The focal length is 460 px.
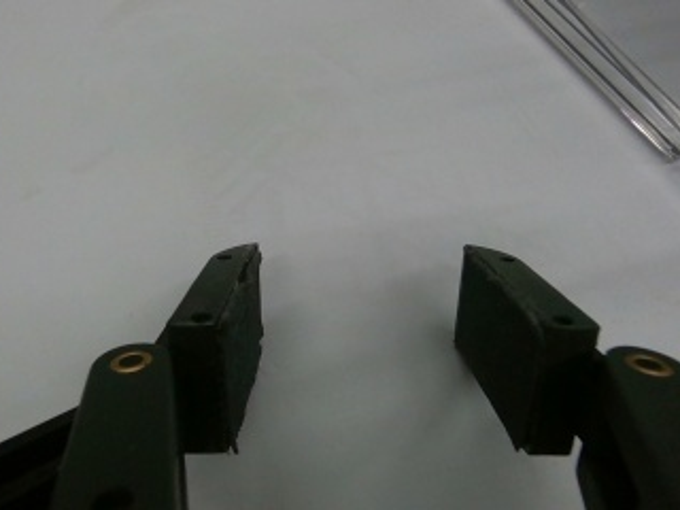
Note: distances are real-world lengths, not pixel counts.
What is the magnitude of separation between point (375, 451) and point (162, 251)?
7.6 cm

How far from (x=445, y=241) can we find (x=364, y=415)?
54mm

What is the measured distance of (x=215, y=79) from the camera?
16.4 centimetres

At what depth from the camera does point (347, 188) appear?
0.140 m

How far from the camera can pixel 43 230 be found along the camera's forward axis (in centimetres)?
12.9

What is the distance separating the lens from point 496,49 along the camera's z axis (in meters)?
0.177

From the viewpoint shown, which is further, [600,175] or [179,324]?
[600,175]

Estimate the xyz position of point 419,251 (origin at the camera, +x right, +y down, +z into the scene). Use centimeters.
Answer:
(2.2, -0.1, 12.9)

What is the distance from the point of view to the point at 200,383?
6.7 cm

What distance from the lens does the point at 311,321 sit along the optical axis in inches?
4.61

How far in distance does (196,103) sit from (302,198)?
0.185ft

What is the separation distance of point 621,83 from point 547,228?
0.248ft

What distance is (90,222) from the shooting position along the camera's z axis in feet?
0.429

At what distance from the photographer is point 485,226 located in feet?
0.441

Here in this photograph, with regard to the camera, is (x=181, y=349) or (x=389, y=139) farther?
(x=389, y=139)

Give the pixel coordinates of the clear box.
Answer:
(674,100)

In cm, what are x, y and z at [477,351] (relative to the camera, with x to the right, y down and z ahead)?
(2.5, 1.8, 8.7)

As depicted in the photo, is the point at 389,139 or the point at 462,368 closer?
the point at 462,368
